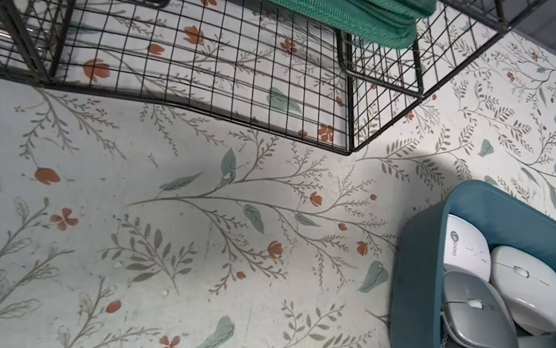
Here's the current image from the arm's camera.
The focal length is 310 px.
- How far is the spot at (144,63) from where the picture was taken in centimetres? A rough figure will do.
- 25 centimeters.
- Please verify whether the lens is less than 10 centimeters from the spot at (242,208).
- No.
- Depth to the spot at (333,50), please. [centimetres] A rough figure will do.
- 31 centimeters.
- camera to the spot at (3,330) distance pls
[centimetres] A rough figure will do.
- 17 centimeters.
